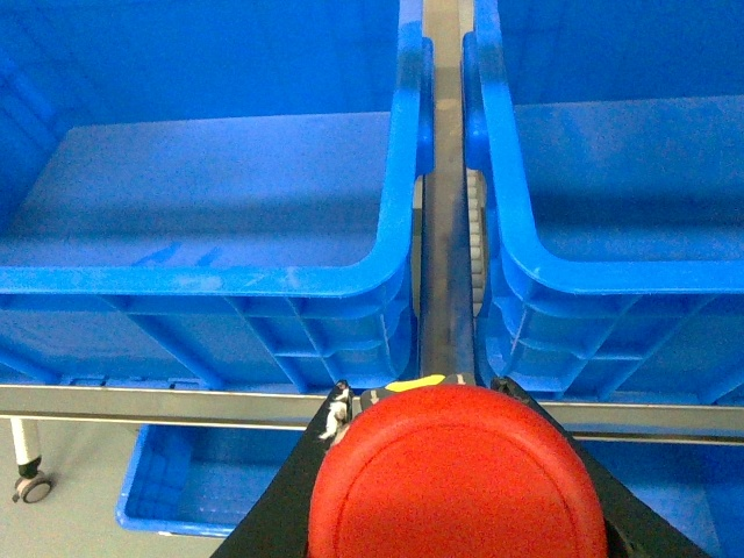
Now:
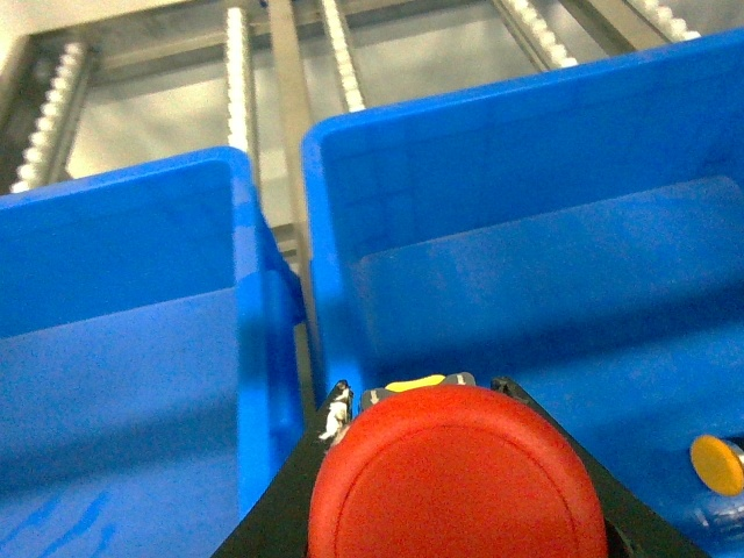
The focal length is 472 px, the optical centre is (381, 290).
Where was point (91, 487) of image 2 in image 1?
[206, 244]
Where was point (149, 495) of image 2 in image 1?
[255, 259]
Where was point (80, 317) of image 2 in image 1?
[219, 113]
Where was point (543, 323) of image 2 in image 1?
[661, 191]
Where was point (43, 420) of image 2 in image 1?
[174, 187]
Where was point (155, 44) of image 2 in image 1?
out of view
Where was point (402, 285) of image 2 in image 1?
[523, 135]
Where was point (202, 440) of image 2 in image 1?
[310, 226]
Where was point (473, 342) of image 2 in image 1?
[585, 194]
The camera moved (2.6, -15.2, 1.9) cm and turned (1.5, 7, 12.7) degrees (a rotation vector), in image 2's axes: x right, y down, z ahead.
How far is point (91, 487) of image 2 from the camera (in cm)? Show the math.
Same point in image 1: (206, 244)
Lens distortion: small
Without the rotation = (206, 244) rotated by (-1.5, -7, -12.7) degrees = (133, 302)
Shift in y = 302 − 487 = -185 px
Pixels from centre = 302 − 290 = 12 px
Depth = (focal length × move down − pixels from centre × move ahead) / shift = (472 × (-15.2) − 12 × 1.9) / (-185) = (-7174.4 − 22.8) / (-185) = -7197.2 / (-185) = 38.9 cm
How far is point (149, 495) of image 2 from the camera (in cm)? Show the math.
Same point in image 1: (255, 259)
Lens distortion: small
Without the rotation = (255, 259) rotated by (-1.5, -7, -12.7) degrees = (189, 306)
Shift in y = 306 − 495 = -189 px
Pixels from centre = 306 − 290 = 16 px
Depth = (focal length × move down − pixels from centre × move ahead) / shift = (472 × (-15.2) − 16 × 1.9) / (-189) = (-7174.4 − 30.4) / (-189) = -7204.8 / (-189) = 38.1 cm
